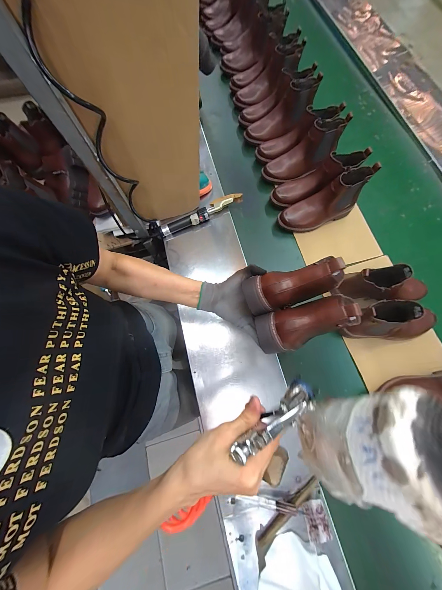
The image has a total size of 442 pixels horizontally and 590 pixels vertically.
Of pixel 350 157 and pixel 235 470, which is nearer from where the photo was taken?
pixel 235 470

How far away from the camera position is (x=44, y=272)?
20.3 centimetres

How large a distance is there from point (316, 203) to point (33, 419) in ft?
2.454

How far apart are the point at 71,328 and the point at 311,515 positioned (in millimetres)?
599

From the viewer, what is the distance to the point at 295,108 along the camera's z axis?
0.700 metres

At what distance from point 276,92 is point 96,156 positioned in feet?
2.416

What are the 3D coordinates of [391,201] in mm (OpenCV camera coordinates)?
(606, -343, 735)

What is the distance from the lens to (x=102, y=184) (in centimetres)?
44.9

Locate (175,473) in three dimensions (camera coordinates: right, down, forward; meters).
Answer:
(-0.049, 0.189, 0.250)

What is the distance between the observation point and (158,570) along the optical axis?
116.2 cm

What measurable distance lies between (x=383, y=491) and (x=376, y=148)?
1045mm

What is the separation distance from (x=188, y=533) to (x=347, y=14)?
2953 millimetres

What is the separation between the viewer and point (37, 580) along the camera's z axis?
0.834ft

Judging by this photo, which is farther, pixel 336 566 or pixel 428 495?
pixel 336 566

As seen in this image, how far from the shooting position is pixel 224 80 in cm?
91.5

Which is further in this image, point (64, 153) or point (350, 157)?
point (64, 153)

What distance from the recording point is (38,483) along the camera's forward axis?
0.197 meters

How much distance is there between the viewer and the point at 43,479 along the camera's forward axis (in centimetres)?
20.0

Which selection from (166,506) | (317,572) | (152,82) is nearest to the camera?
(166,506)

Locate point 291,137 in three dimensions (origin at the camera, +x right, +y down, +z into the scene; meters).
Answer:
(0.248, -0.561, 0.713)

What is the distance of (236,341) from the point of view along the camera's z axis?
2.000ft

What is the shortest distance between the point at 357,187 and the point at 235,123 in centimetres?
58.2

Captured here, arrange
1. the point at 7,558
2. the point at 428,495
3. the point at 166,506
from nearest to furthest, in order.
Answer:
1. the point at 428,495
2. the point at 7,558
3. the point at 166,506
